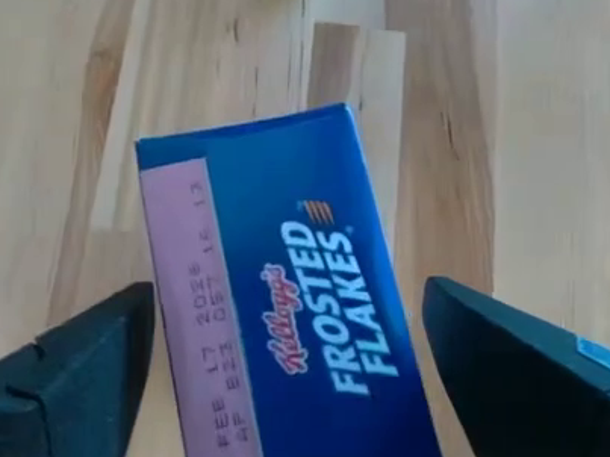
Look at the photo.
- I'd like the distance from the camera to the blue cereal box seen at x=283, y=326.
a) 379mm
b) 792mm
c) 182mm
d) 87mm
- d
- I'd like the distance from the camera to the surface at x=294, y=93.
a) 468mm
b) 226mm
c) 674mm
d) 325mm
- b
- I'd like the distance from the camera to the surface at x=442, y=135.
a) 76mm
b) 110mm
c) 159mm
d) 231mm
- d
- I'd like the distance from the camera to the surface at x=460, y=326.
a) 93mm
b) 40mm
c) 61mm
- a
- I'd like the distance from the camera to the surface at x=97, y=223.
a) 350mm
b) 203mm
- b
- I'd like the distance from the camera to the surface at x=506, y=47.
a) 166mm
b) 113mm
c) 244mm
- c
